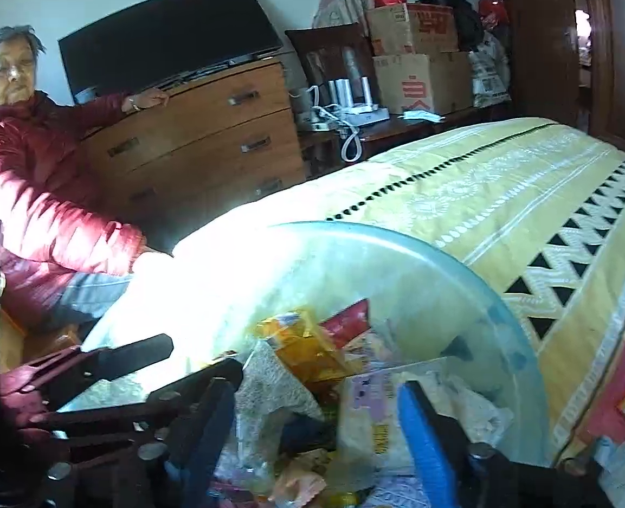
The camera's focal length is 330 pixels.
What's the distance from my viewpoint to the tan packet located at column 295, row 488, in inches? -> 6
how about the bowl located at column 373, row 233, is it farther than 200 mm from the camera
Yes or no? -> yes
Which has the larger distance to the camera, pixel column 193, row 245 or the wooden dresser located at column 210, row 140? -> wooden dresser located at column 210, row 140
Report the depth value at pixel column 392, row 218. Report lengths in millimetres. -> 530
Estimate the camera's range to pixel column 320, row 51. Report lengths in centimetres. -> 138
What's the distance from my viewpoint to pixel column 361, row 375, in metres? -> 0.22
